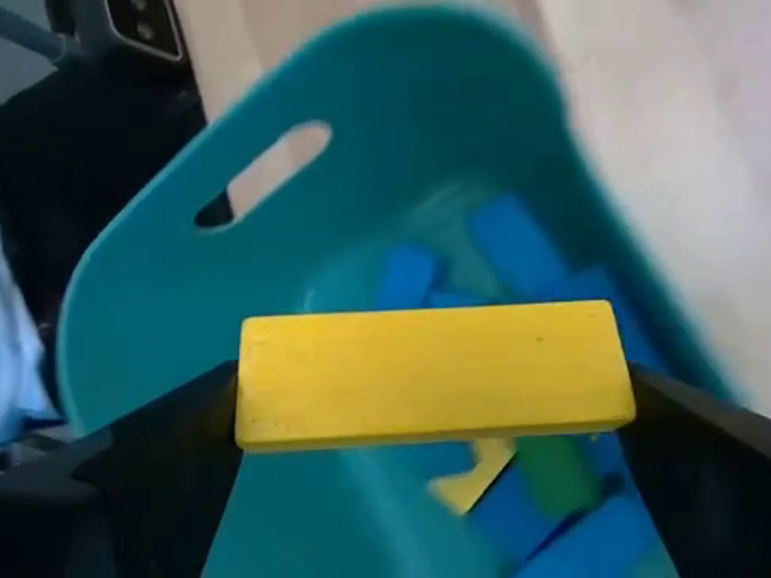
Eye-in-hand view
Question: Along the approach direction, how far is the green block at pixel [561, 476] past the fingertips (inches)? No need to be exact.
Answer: 3

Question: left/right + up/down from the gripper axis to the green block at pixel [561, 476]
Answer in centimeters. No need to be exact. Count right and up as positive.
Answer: [+6, -8]

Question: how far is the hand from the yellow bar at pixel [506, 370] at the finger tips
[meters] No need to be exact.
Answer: 0.02

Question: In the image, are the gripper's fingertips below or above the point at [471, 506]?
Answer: above

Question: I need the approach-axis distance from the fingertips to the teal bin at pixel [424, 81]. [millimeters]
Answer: 65

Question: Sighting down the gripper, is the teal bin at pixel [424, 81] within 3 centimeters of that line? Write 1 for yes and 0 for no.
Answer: 0

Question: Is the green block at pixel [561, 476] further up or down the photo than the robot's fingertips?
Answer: down

